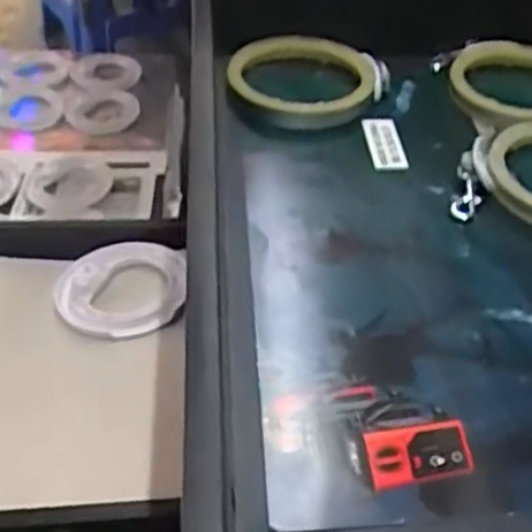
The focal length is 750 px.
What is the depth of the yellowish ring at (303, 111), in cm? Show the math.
Edges: (226, 78), (384, 78)
Physical size ≈ 13.6 cm
Size in pixels = 384 - 226 = 158 px
Depth = focal length · physical size / size in pixels = 750 · 13.6 / 158 = 64.6 cm
